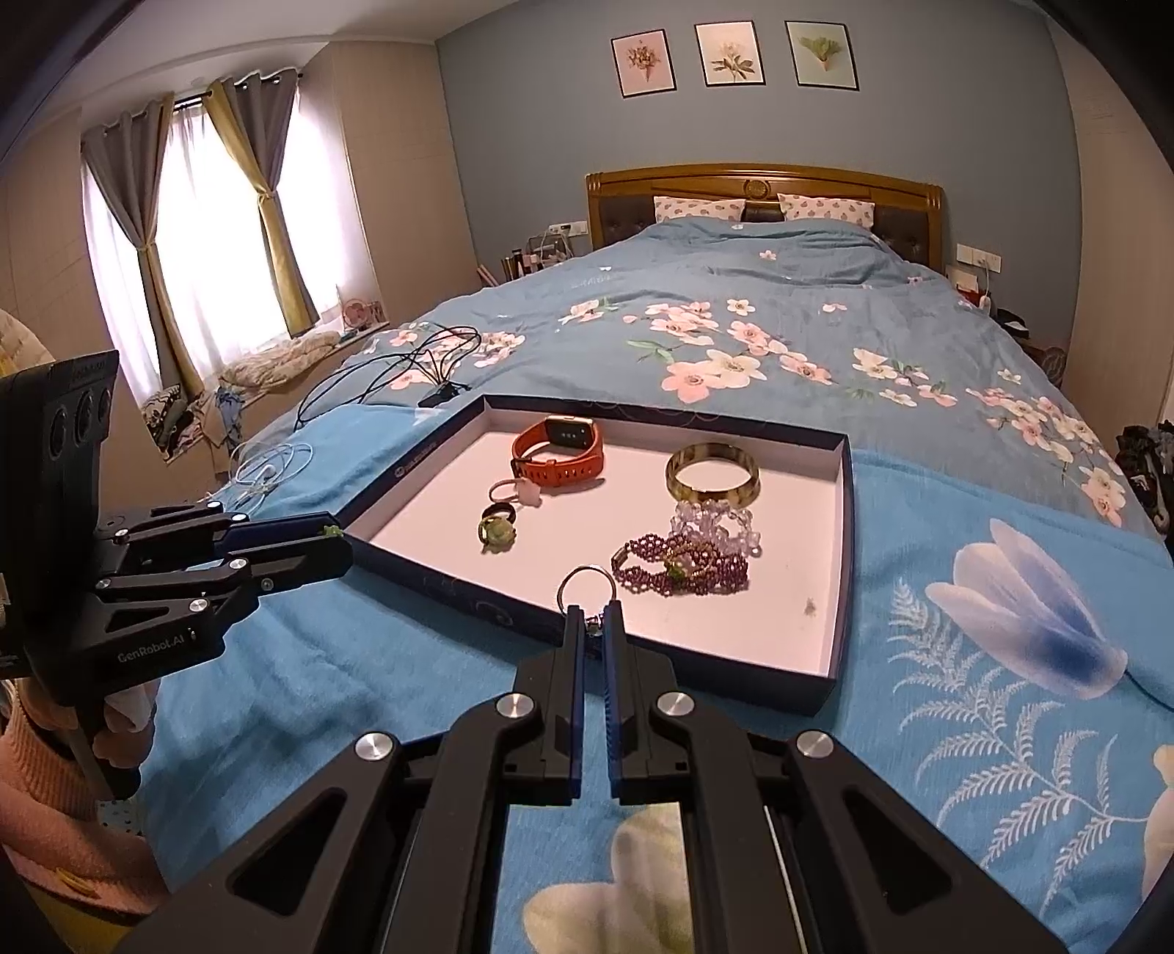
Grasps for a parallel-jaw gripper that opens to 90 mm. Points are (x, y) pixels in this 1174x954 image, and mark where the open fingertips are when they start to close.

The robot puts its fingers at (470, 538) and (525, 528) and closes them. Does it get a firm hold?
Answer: Yes

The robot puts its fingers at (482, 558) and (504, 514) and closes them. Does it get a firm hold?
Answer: Yes

